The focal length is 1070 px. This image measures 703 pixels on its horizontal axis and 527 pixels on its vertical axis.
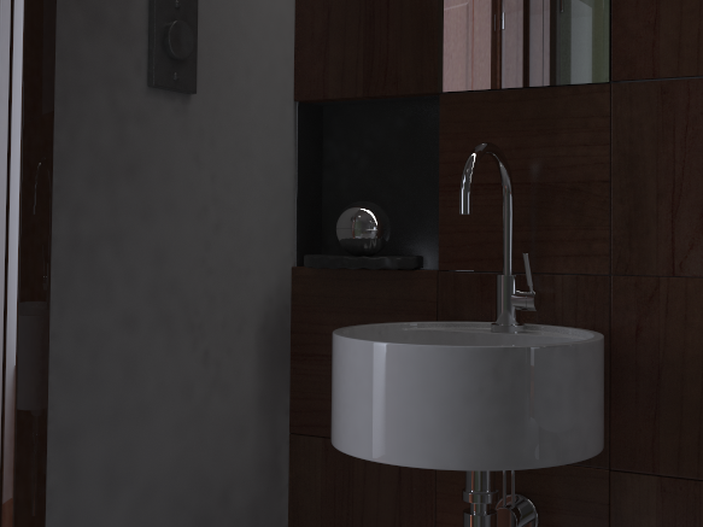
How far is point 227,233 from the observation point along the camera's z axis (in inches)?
74.5

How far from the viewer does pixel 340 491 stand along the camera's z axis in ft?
6.62

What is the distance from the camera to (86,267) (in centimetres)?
161

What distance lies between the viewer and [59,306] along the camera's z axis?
1.56 meters

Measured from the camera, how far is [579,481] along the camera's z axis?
5.83 feet

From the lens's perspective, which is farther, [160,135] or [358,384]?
[160,135]

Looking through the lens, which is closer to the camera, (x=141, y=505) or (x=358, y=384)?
(x=358, y=384)

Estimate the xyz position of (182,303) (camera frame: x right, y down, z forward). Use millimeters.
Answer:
(-278, 65, 1794)

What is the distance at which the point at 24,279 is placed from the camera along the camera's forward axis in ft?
4.93

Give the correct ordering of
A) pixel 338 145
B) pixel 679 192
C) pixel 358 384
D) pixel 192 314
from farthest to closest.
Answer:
pixel 338 145, pixel 192 314, pixel 679 192, pixel 358 384

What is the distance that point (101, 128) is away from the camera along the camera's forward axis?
5.32 ft

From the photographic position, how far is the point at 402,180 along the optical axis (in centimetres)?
207

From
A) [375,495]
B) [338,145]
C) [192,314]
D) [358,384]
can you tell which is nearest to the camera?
[358,384]

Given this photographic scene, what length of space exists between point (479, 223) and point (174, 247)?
523mm

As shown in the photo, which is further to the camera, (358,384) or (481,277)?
(481,277)

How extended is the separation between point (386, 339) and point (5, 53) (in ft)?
2.45

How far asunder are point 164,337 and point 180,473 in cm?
23

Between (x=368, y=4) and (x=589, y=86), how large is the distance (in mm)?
463

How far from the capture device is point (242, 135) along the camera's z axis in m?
1.92

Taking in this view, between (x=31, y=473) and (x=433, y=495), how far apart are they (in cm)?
71

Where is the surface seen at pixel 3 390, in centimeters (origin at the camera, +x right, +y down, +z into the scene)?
(-48, 17, 151)

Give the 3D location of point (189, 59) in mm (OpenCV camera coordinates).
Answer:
(-268, -338, 1771)

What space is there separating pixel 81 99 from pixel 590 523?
1050 millimetres
